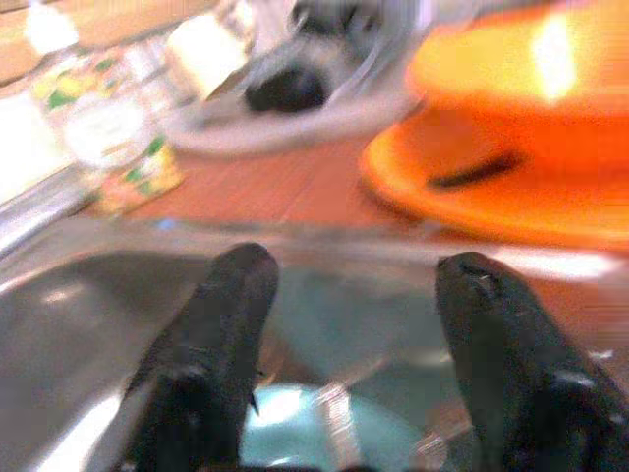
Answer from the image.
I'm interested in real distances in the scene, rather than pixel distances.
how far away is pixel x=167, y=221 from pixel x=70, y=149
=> 100 mm.
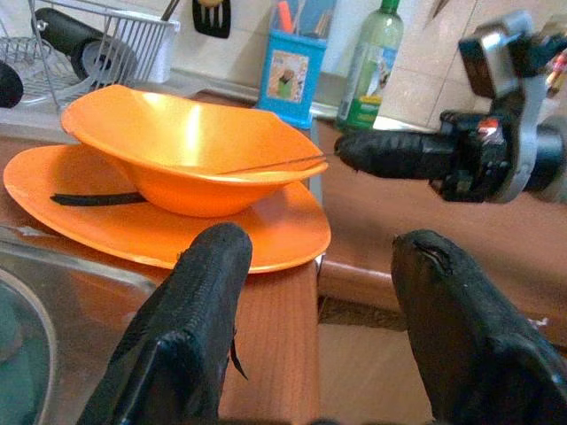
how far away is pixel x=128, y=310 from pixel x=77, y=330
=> 24 mm.
